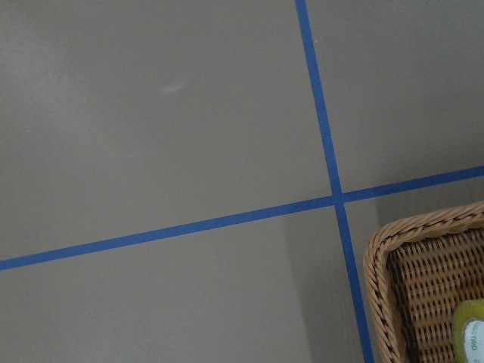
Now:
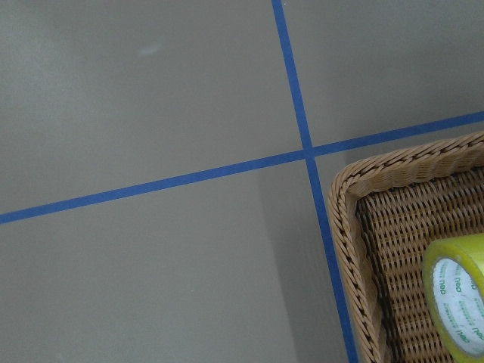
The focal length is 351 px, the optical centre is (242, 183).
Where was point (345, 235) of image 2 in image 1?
[380, 297]
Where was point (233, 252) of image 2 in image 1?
[258, 299]
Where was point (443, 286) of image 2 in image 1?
[474, 342]
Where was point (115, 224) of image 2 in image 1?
[136, 270]
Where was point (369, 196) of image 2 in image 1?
[401, 247]
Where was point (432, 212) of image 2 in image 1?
[464, 264]
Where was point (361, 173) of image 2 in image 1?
[399, 234]
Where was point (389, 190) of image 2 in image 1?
[421, 241]
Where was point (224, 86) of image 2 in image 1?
[251, 128]
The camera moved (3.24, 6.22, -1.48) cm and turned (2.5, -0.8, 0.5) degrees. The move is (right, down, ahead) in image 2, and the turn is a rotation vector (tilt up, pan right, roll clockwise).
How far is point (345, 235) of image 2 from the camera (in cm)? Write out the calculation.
In image 1: (380, 297)
Lens distortion: small
Without the rotation = (380, 297) rotated by (-2.5, 0.8, -0.5) degrees = (389, 314)
Shift in y = 314 - 235 = 79 px
Pixels from centre = 314 - 183 = 131 px
Depth = (focal length * move down - pixels from centre * move ahead) / shift = (351 * 6.22 - 131 * (-1.48)) / 79 = (2183.22 - (-193.88)) / 79 = 2377.1 / 79 = 30.1 cm
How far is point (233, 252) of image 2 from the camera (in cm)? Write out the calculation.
In image 1: (258, 299)
Lens distortion: small
Without the rotation = (258, 299) rotated by (-2.5, 0.8, -0.5) degrees = (264, 316)
Shift in y = 316 - 252 = 64 px
Pixels from centre = 316 - 183 = 133 px
Depth = (focal length * move down - pixels from centre * move ahead) / shift = (351 * 6.22 - 133 * (-1.48)) / 64 = (2183.22 - (-196.84)) / 64 = 2380.06 / 64 = 37.2 cm
